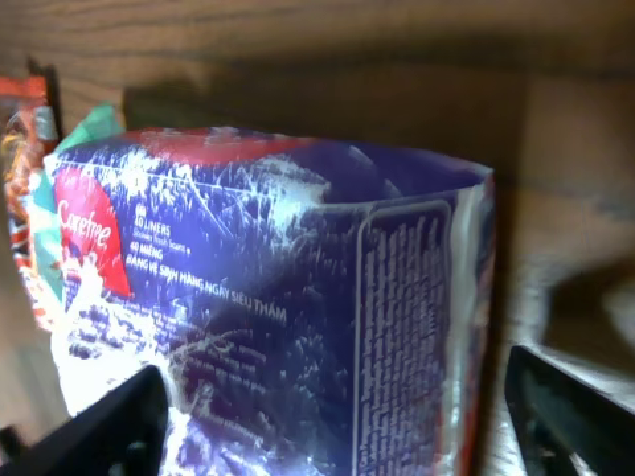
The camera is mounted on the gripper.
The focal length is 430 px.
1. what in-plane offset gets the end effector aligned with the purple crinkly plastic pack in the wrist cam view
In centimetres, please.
Left 1 cm / up 4 cm
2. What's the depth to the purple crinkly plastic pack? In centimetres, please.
7 cm
